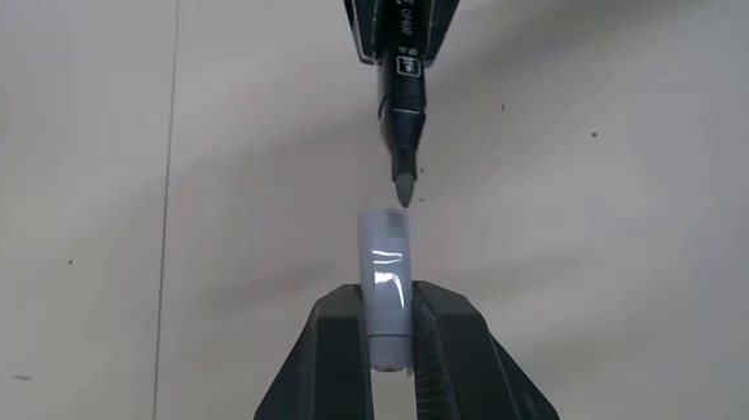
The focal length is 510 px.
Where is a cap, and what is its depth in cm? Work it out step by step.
Pixel: (388, 277)
Endpoints: (381, 210), (391, 371)
Apparent span = sqrt((391 - 381)**2 + (371 - 210)**2) = 161 px
Physical span ~ 3.1 cm
Depth = focal length * physical span / apparent span = 510 * 3.1 / 161 = 9.8 cm
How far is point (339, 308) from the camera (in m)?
0.085
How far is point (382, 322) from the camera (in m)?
0.091
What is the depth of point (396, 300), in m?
0.092
